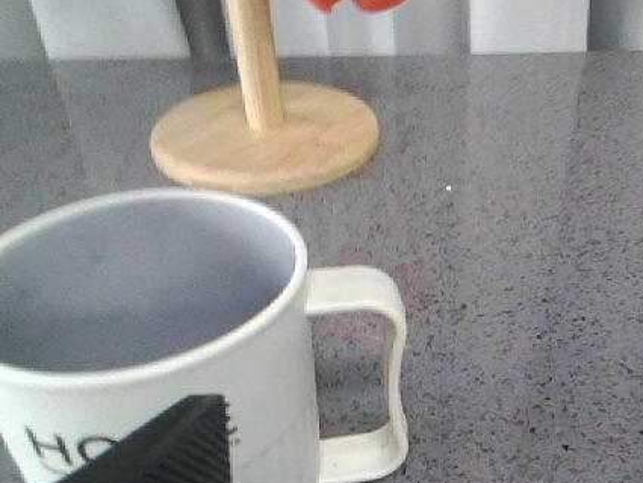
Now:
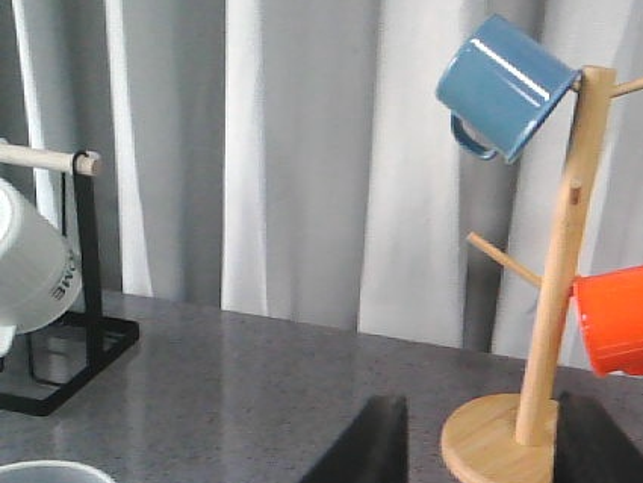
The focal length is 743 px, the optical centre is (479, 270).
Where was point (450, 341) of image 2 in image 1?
[171, 50]
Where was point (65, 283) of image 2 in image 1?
out of view
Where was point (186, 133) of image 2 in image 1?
out of view
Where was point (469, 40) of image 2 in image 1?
out of view
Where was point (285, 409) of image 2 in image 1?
out of view
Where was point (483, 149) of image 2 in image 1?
out of view
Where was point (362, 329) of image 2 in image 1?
[51, 58]
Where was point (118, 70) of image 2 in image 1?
out of view
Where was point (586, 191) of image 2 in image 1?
out of view
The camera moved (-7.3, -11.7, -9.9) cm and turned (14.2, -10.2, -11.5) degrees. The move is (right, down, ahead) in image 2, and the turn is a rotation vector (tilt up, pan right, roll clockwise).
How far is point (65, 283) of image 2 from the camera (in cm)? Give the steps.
In image 1: out of view, so can't triangulate
Depth ≈ 54.2 cm
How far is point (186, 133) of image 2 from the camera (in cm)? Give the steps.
In image 1: out of view, so can't triangulate
Depth ≈ 69.1 cm
